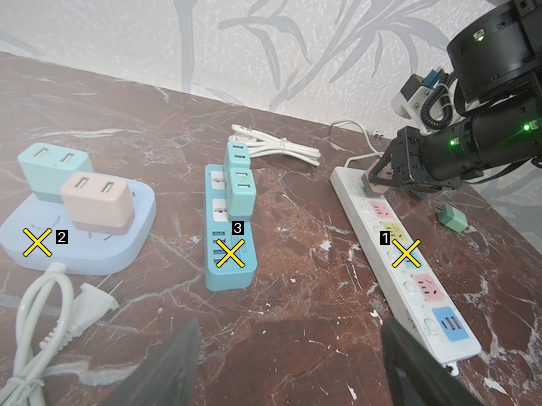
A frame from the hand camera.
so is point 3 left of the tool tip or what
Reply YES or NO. YES
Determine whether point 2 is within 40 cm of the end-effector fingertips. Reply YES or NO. YES
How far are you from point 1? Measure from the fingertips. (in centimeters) ~29 cm
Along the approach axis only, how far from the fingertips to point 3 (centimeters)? ~13 cm
